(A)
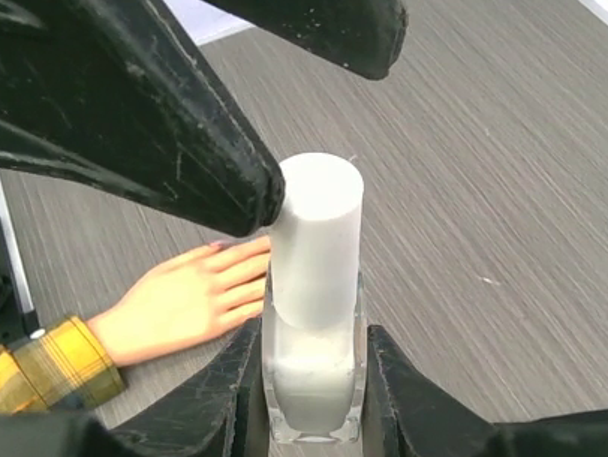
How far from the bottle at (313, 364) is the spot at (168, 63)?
Just about 0.062 m.
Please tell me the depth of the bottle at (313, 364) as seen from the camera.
Its depth is about 0.111 m.
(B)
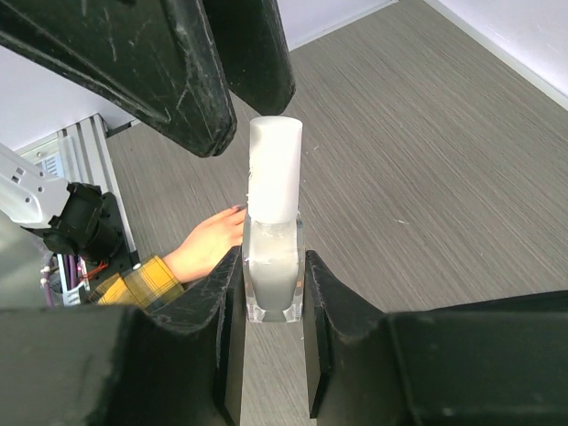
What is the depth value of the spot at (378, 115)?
About 0.611 m from the camera.
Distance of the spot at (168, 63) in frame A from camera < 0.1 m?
yes
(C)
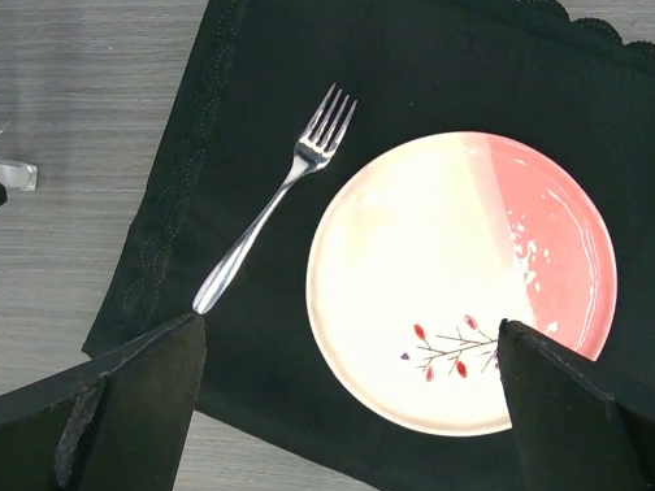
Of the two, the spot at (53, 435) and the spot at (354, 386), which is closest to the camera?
Pretty sure it's the spot at (53, 435).
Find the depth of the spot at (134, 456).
Close to 0.104 m.
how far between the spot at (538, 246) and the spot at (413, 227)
Best guess: 0.085 m.
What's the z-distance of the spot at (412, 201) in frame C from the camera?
It's roughly 0.348 m from the lens.
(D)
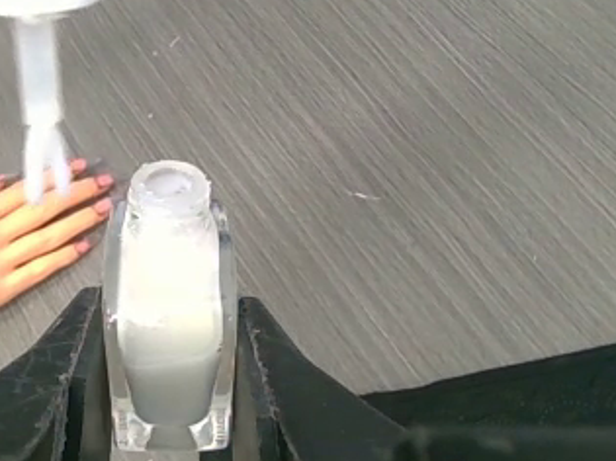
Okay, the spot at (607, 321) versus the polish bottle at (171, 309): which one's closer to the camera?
The polish bottle at (171, 309), I think.
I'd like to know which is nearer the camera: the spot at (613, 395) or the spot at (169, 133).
The spot at (613, 395), by the look of it.
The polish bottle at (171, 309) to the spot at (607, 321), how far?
I get 0.412 m.
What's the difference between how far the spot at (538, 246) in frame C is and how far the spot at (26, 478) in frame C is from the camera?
0.266 m, approximately.
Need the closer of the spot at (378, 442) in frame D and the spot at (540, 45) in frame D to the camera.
The nearer one is the spot at (378, 442) in frame D.
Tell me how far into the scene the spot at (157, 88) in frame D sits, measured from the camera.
Somewhere near 0.549 m.
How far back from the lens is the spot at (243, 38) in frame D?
The depth is 0.568 m.
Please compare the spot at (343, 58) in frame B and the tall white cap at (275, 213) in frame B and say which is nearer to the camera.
Should be the tall white cap at (275, 213) in frame B.
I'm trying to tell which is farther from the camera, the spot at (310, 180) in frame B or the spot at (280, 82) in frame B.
The spot at (310, 180) in frame B sits farther back.
